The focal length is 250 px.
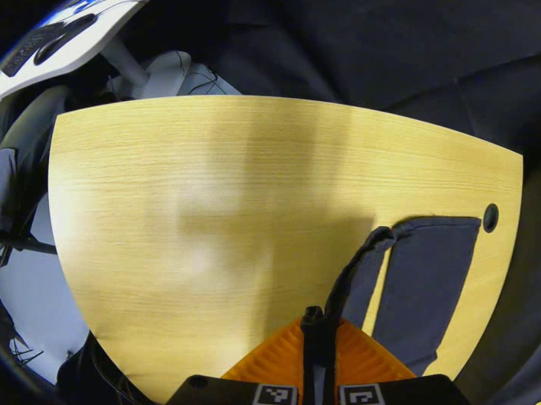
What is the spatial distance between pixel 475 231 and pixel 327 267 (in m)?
0.287

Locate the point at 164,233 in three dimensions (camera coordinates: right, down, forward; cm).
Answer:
(-11.2, 3.4, 23.8)

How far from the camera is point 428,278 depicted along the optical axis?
29.9cm

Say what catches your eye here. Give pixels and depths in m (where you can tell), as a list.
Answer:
- wooden table (219, 231): 0.247 m
- white panel (77, 51)

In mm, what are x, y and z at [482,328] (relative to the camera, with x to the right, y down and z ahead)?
(521, 368, 364)

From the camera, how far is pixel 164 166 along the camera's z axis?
0.232 m

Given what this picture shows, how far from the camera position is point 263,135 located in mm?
245

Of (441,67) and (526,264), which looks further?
(441,67)

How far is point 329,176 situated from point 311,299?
0.548 ft

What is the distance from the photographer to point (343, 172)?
263 mm

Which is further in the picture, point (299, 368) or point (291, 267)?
point (291, 267)

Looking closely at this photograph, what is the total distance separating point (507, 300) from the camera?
0.317 metres

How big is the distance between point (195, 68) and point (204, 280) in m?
0.963

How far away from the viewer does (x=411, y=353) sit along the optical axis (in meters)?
0.316

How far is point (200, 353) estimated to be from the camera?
0.836ft

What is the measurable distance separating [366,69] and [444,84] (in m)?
0.225

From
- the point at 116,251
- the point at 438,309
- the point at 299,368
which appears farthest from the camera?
the point at 438,309

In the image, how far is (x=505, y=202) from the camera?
0.323 metres
